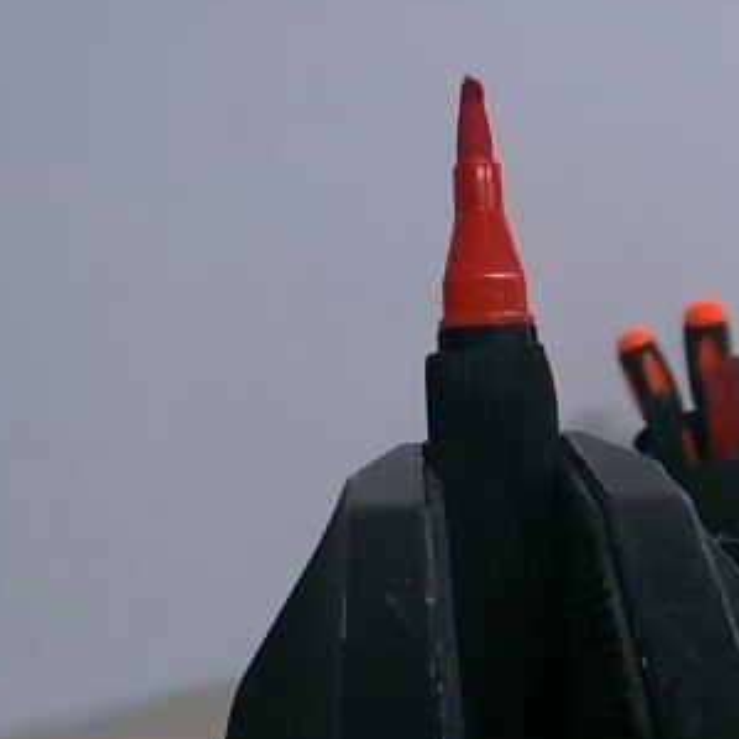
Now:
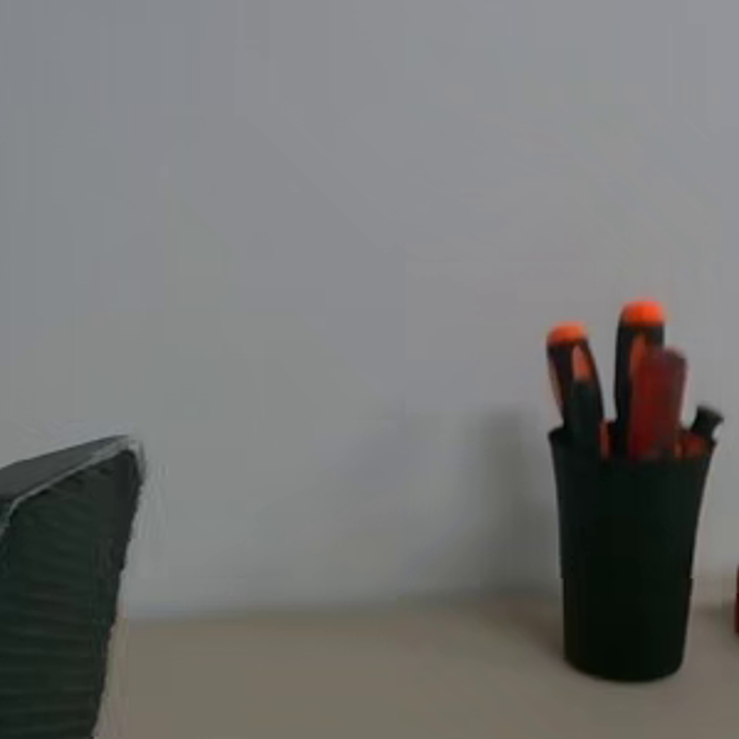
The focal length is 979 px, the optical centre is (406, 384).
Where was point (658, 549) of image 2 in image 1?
out of view
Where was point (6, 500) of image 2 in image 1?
on the gripper
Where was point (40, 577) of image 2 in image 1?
on the gripper
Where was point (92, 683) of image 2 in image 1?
on the gripper
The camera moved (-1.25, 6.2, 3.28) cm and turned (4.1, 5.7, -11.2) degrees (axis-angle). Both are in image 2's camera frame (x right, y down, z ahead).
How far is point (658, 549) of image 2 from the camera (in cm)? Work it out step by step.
In image 1: out of view, so can't triangulate
Estimated depth ~ 47.2 cm
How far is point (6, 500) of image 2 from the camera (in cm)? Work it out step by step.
In image 1: it moves with the camera, so can't triangulate
Estimated depth ~ 7.3 cm
